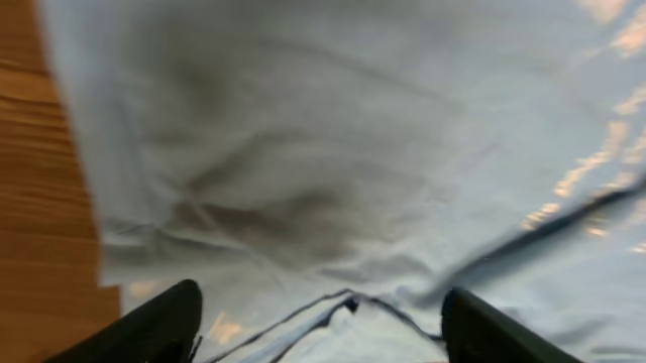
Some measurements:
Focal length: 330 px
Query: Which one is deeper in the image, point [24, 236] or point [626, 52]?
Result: Point [24, 236] is the farther one.
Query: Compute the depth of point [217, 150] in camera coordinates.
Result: Looks like 0.14 m.
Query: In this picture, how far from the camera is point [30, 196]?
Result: I'd say 0.15 m.
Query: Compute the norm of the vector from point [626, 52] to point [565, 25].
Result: Looks like 0.03 m.
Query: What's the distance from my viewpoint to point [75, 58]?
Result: 0.12 m from the camera.
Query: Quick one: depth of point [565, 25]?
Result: Estimated at 0.13 m.
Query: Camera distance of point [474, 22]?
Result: I'd say 0.13 m.
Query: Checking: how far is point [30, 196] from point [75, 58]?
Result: Somewhere around 0.07 m.
